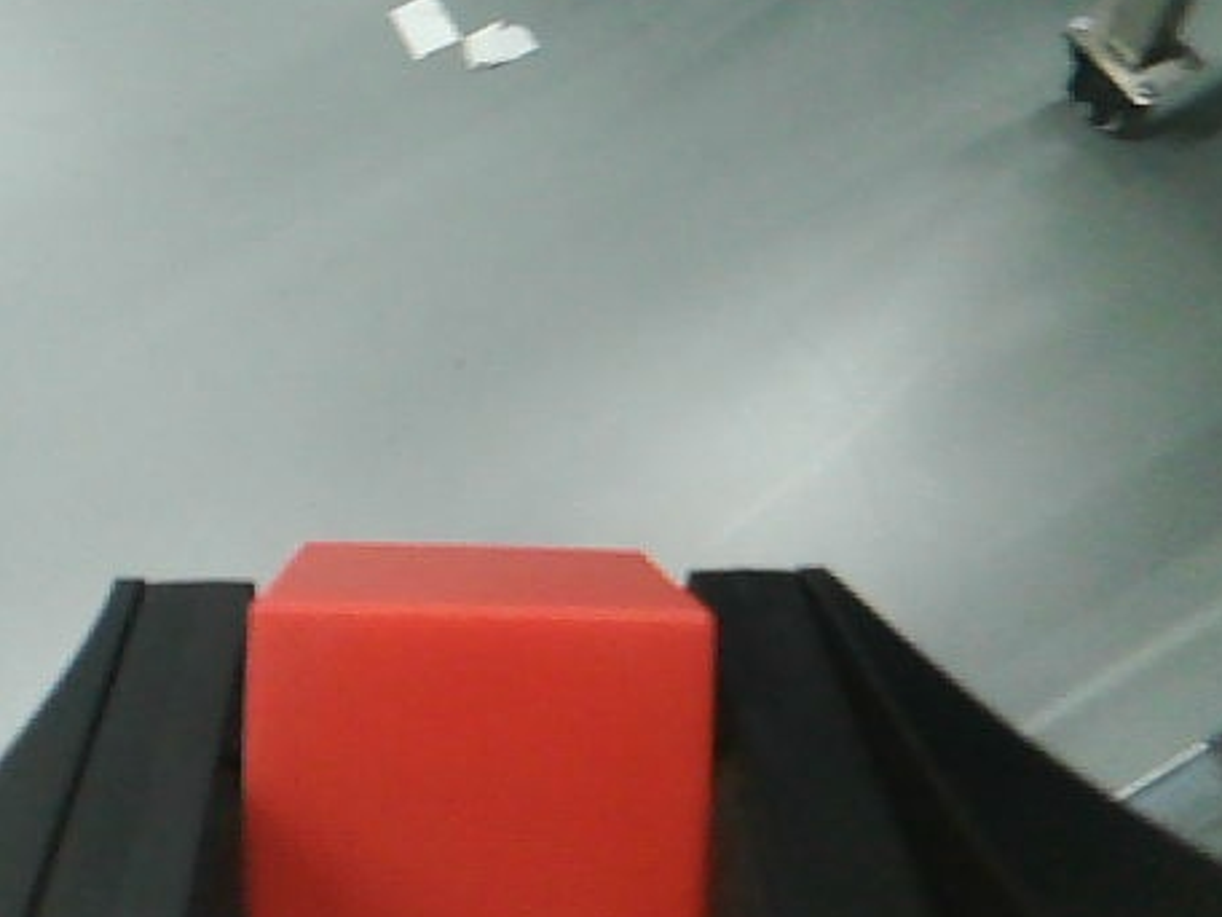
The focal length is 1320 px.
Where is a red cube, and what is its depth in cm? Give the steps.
Pixel: (481, 722)
Edges: (245, 768), (708, 768)
Size in pixels = 708 − 245 = 463 px
True size ≈ 3.3 cm
Distance from the camera = focal length × true size ÷ size in pixels = 1320 × 3.3 ÷ 463 = 9.4 cm
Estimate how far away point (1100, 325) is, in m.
1.093
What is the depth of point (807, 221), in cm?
117.3
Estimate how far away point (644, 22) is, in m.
1.211
